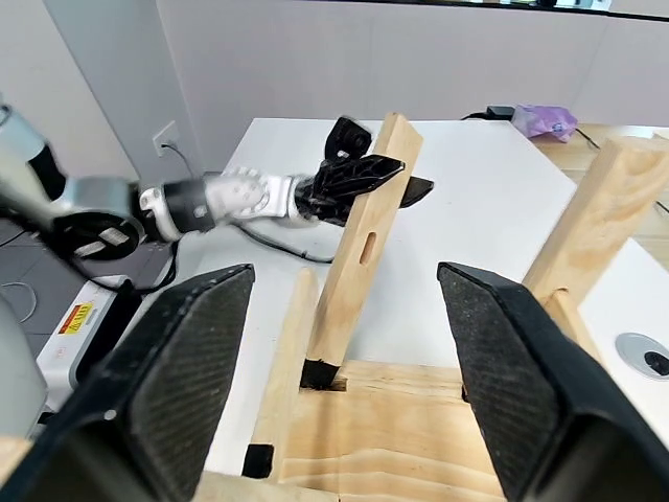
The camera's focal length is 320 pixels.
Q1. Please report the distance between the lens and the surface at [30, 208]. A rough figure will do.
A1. 26cm

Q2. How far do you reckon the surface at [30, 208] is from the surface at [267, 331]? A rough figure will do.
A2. 24cm

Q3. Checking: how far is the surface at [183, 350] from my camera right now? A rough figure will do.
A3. 6cm

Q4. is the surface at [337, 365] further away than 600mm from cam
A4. nope

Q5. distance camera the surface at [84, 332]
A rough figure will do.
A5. 74cm

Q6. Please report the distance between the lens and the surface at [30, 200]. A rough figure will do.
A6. 26cm

